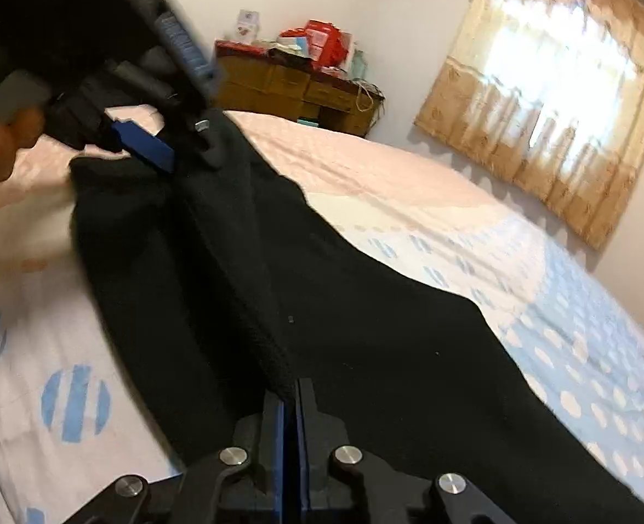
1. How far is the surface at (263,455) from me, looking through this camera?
approx. 70mm
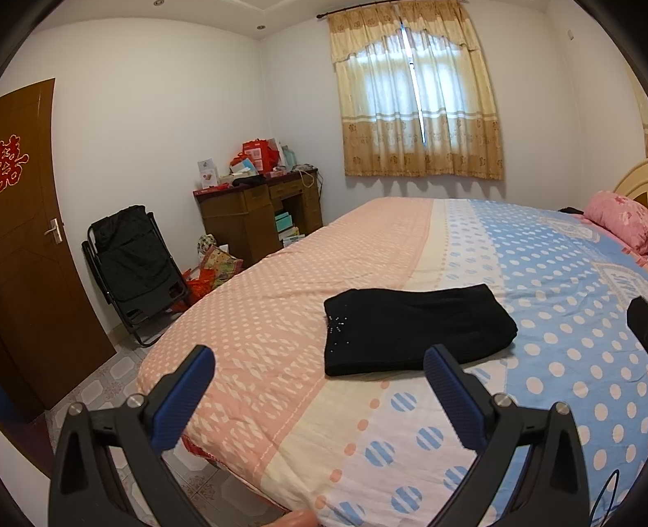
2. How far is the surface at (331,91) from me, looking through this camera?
approx. 2121mm
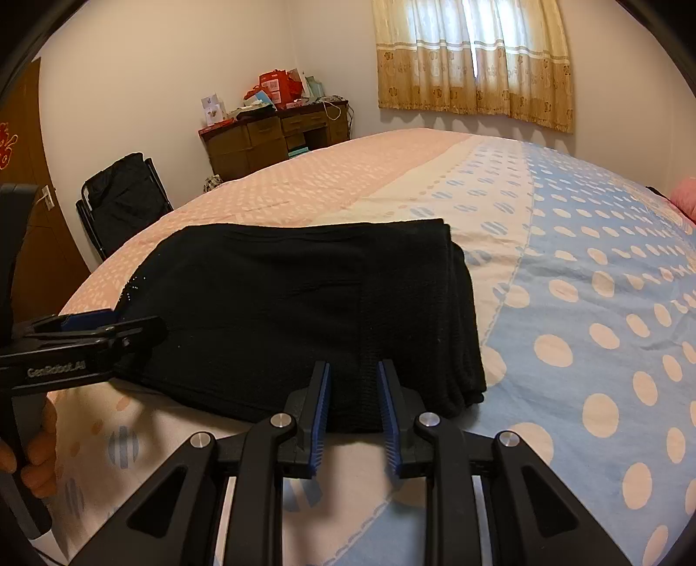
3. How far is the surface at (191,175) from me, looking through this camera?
approx. 1564mm
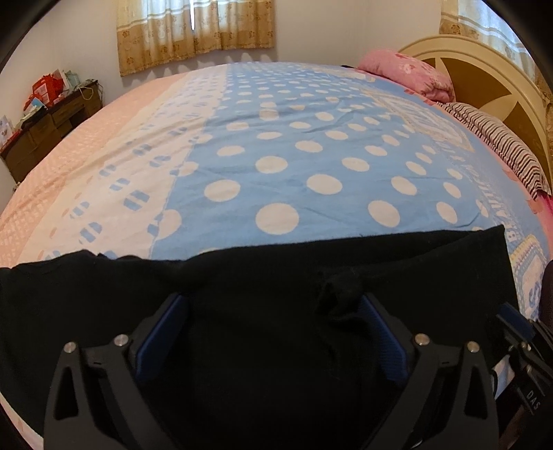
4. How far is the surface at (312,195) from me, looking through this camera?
approx. 174mm
